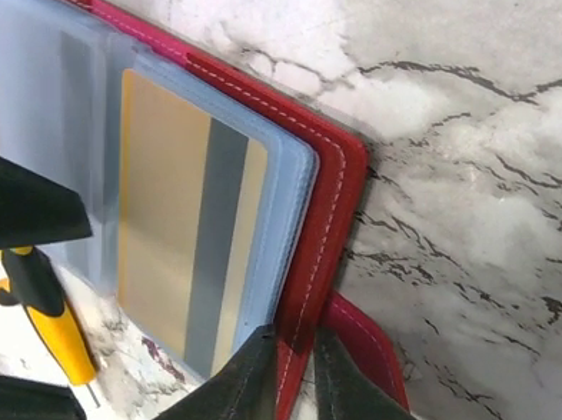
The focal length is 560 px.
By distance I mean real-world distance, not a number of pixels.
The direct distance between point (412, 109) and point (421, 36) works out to 14 mm.
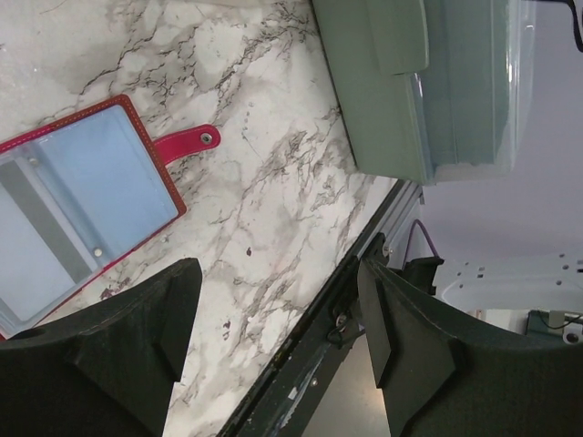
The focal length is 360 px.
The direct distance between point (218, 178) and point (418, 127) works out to 259 mm.
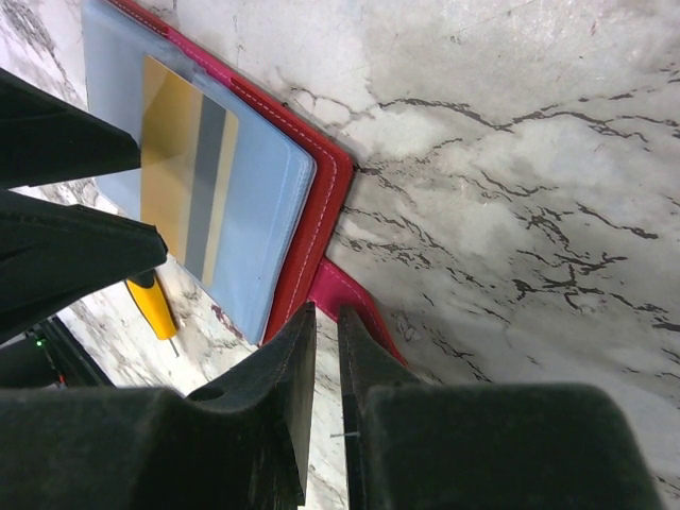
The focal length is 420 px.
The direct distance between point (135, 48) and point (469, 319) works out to 161 mm.
